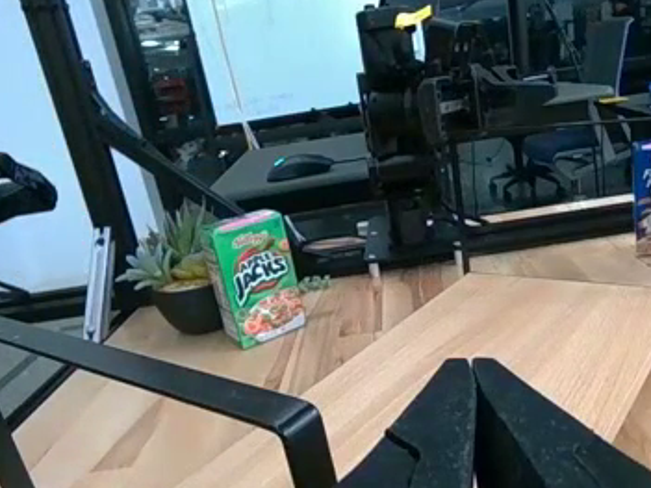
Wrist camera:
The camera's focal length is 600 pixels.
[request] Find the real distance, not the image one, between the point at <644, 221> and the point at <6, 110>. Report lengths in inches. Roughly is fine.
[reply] 107 inches
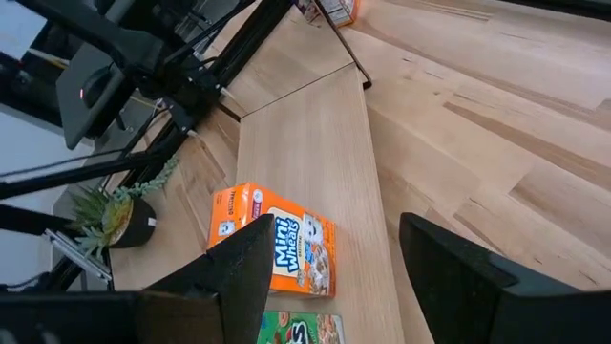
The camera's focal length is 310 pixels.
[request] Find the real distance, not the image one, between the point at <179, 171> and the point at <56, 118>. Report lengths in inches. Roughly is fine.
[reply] 124 inches
